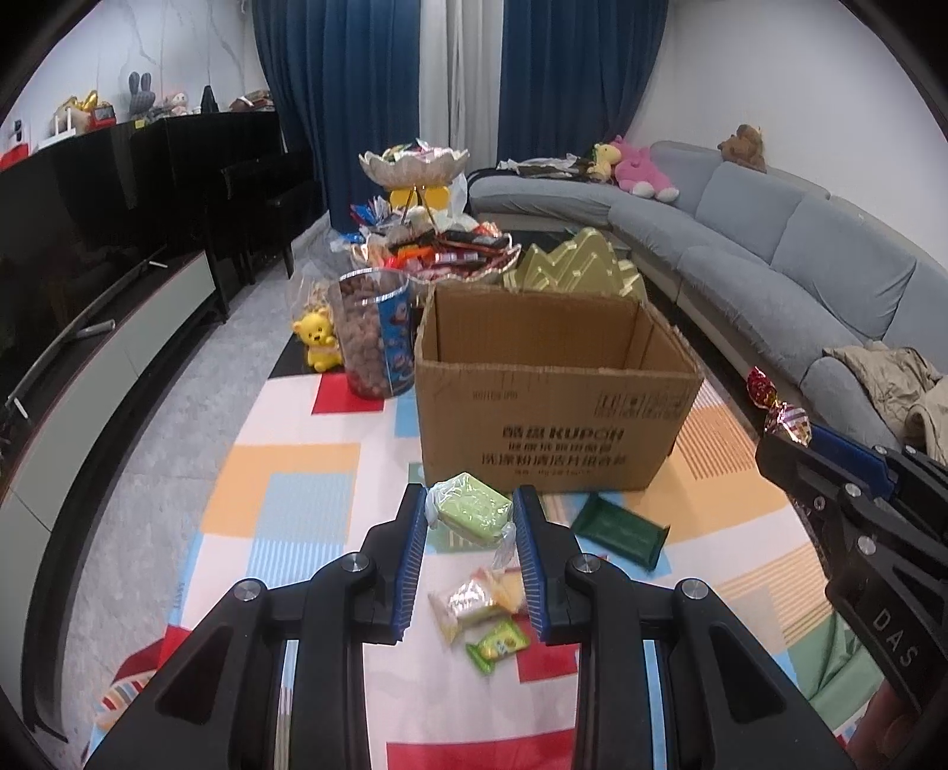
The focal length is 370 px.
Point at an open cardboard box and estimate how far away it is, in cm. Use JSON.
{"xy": [557, 438], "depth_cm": 29.3}
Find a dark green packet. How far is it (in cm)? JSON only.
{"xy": [620, 530], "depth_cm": 30.7}
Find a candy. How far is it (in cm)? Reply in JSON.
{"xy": [778, 408], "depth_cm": 10.9}
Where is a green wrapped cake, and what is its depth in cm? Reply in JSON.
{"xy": [474, 509], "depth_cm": 11.5}
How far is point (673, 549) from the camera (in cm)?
29.7
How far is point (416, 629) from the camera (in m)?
0.252
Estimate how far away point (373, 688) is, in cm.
21.0
